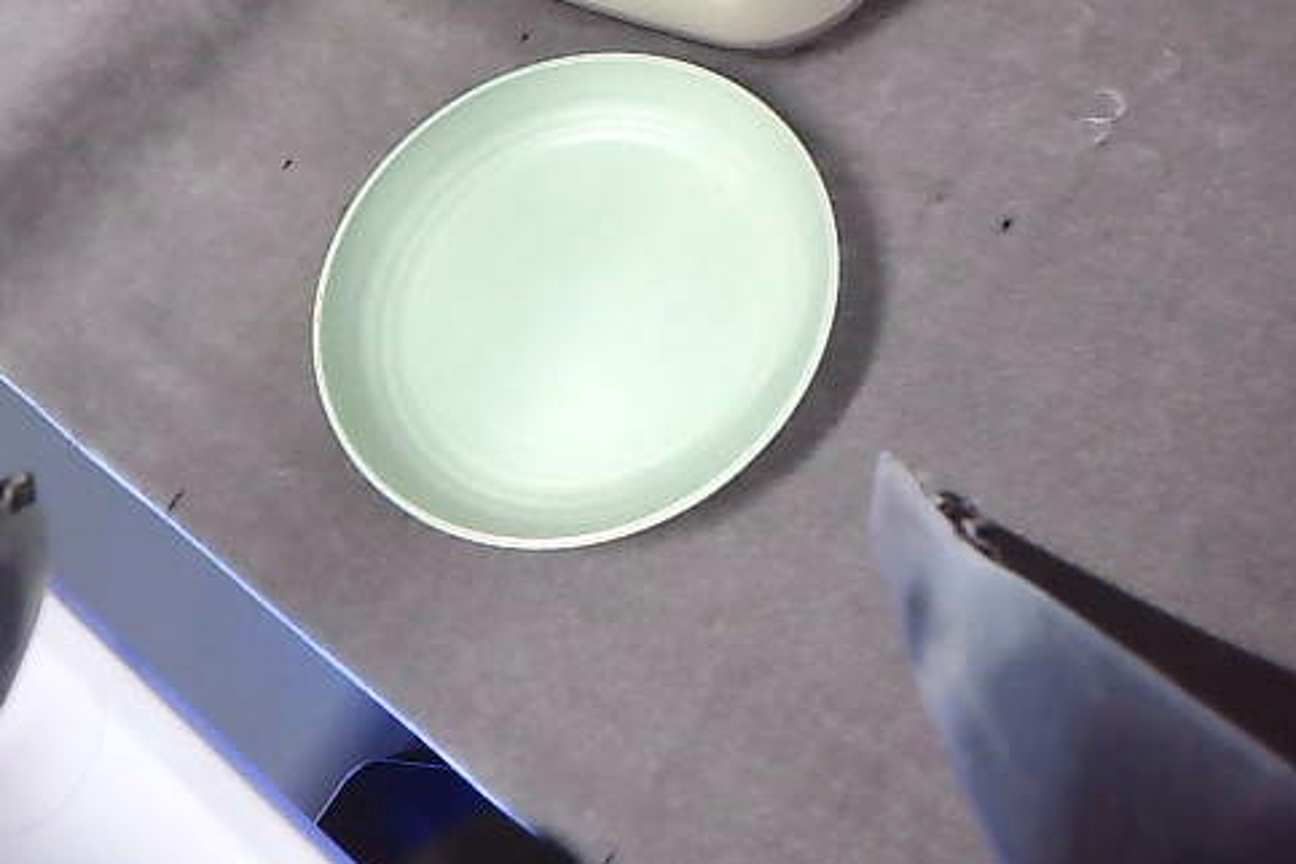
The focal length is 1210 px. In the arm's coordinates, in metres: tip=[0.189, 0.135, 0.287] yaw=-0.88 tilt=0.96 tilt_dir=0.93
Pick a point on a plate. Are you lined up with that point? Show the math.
Plate: at (580, 296)
Spot straight below the gripper: (765, 832)
Offset right in the picture ~ -0.044 m
Offset up in the picture ~ 0.184 m
Picture right, in the arm's axes = (cos(yaw), sin(yaw)) = (cos(-0.88), sin(-0.88)) = (0.637, -0.771)
Picture up, in the arm's axes = (-sin(yaw), cos(yaw)) = (0.771, 0.637)
Move = offset right * picture right + offset up * picture up = -0.044 * (0.637, -0.771) + 0.184 * (0.771, 0.637) = (0.114, 0.151) m
Target = tip + move = (0.189, 0.135) + (0.114, 0.151) = (0.303, 0.286) m
Distance to move = sqrt(0.114**2 + 0.151**2) = 0.189 m
Lined up (within 0.02 m)? 0.189 >= 0.02, so no
